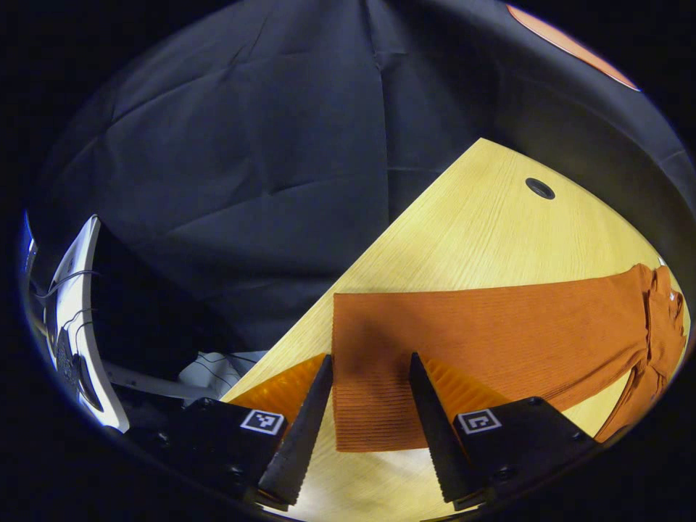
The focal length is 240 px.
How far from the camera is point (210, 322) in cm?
79.7

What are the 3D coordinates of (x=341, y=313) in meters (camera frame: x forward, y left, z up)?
(0.159, 0.005, -0.042)

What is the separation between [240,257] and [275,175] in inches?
11.18

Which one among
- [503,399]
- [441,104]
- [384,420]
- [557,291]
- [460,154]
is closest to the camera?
[503,399]

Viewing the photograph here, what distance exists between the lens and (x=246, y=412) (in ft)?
0.212

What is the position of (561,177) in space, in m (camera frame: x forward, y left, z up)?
(0.276, -0.405, 0.194)

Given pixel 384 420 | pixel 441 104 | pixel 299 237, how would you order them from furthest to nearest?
pixel 299 237, pixel 441 104, pixel 384 420

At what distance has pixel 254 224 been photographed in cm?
54.7

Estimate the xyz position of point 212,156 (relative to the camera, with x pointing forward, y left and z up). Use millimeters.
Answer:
(392, 302, 254)

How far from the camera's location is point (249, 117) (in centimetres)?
34.7

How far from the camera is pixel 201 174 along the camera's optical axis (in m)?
0.414

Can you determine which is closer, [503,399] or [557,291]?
[503,399]

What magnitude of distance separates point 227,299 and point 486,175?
0.822 metres

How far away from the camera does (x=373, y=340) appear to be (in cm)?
14.3

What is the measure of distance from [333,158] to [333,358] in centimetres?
45.8

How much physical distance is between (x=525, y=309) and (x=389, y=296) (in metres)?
0.117

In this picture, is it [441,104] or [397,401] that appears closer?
[397,401]

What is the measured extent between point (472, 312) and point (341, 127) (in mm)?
448

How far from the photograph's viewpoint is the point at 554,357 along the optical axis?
11.3 centimetres

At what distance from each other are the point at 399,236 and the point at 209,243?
55.0 centimetres

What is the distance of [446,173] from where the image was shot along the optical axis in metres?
0.279

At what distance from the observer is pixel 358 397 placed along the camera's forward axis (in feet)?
0.380

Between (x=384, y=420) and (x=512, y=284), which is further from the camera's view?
(x=512, y=284)
